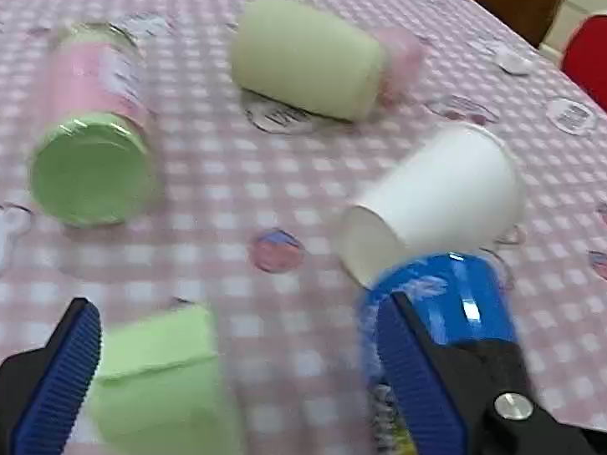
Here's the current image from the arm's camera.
If the green lid were slid sideways to the nearer side edge of the photo, which edge would it reach, left or right? -> Left
Suppose a tracker confused the two and placed the green lid at the white paper cup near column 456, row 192's location. In the image, is its error toward the left or right? -> Right
